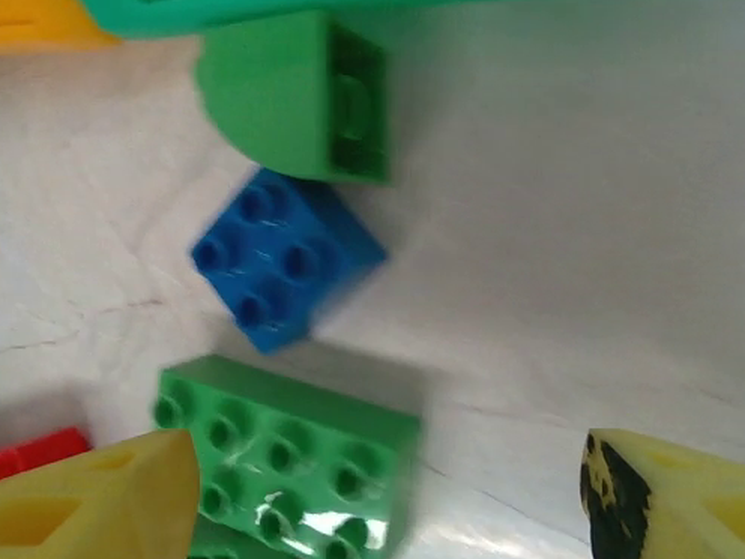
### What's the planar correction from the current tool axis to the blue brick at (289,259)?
left by 2.1 cm and up by 1.4 cm

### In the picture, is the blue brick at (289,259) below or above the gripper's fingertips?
above

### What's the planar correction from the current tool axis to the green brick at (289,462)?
left by 2.1 cm and down by 2.8 cm

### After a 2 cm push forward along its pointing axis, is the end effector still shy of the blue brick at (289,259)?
yep

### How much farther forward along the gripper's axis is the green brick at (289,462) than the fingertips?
2.6 cm

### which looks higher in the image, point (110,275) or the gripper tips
point (110,275)

